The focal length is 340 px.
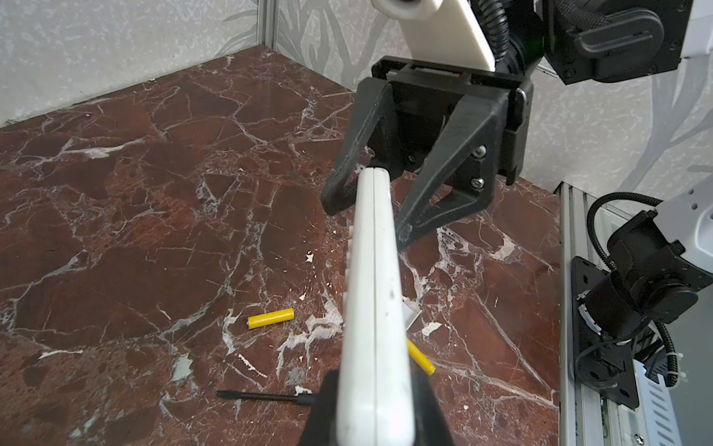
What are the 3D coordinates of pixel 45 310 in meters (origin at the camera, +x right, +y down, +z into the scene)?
(-0.264, 0.068, 0.319)

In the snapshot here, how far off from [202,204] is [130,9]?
34.3 centimetres

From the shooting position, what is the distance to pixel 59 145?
1.441ft

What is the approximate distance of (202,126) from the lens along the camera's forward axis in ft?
1.730

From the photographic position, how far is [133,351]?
0.312m

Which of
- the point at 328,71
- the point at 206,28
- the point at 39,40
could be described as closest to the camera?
the point at 39,40

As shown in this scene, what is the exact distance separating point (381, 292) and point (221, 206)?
0.387m

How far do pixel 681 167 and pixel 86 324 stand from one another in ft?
2.842

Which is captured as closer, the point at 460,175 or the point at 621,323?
the point at 460,175

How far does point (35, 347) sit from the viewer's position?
30.0 centimetres

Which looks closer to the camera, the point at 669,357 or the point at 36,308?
the point at 36,308

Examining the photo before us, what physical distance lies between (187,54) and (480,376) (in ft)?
2.284

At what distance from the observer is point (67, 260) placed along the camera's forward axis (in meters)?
0.351

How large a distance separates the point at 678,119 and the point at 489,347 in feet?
1.673

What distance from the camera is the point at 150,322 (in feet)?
1.083

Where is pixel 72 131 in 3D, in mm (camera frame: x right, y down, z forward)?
(-363, -112, 461)

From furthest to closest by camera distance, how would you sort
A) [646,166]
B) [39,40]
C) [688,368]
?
[646,166] > [39,40] > [688,368]

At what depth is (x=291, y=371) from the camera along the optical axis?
12.94 inches

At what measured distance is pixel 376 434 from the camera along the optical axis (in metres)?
0.063

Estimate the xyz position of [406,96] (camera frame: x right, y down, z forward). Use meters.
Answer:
(0.031, -0.072, 0.200)

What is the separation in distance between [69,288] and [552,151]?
2.462ft

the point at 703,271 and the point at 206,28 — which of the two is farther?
the point at 206,28

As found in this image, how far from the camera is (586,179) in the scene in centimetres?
65.0
